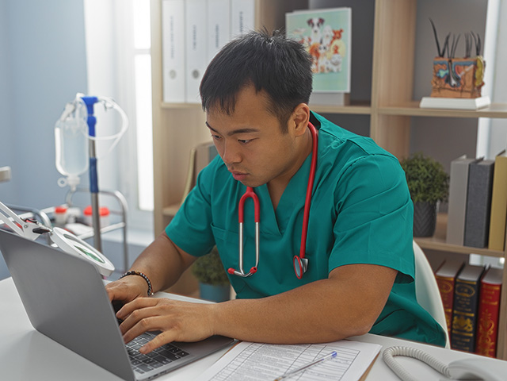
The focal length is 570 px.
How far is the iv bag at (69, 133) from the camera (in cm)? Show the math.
Edge pixels: (69, 102), (73, 177)
True size ≈ 30.6 cm
Apparent size = √((73 − 69)² + (177 − 102)²) = 75 px
Depth = focal length × true size ÷ apparent size = 570 × 30.6 ÷ 75 = 232.6 cm
